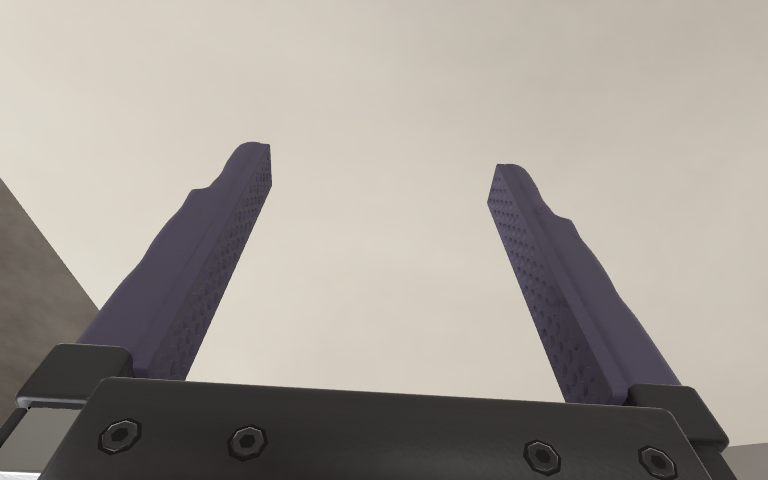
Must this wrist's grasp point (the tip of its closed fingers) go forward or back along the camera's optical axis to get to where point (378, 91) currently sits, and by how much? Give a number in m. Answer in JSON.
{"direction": "forward", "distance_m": 0.127}

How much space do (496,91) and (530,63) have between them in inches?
1.01

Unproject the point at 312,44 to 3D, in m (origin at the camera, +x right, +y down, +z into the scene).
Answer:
(-0.044, -0.120, 0.278)

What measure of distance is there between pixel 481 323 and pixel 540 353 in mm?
71

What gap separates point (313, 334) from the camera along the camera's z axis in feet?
1.363

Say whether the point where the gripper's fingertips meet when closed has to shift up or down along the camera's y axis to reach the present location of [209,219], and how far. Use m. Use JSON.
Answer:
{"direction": "down", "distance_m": 0.019}

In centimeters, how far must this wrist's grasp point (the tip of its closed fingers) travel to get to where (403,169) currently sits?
16.0

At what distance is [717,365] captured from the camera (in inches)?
17.12

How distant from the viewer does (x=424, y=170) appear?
32.4 cm

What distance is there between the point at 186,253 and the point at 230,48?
0.221m

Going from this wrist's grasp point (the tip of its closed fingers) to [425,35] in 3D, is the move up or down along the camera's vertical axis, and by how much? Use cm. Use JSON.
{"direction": "up", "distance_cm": 10.0}

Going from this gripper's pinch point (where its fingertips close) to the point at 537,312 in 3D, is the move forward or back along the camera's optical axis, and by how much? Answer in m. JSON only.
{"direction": "back", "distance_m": 0.049}

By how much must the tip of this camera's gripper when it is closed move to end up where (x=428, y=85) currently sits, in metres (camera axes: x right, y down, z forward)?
(0.029, -0.075, 0.124)

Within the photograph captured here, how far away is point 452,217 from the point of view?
0.345 meters

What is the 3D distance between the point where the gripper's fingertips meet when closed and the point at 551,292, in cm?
8.0

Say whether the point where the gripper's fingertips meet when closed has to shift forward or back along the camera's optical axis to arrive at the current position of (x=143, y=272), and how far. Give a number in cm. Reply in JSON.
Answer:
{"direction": "back", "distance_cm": 7.1}

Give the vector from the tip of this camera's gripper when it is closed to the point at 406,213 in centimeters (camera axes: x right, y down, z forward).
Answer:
(1.8, 0.4, 17.7)

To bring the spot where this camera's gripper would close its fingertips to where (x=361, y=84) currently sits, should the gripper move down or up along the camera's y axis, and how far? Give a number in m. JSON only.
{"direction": "up", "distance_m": 0.076}

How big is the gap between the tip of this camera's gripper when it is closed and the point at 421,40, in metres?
0.148

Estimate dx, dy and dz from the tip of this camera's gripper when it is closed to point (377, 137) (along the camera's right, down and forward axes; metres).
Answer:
(-0.004, -0.046, 0.144)
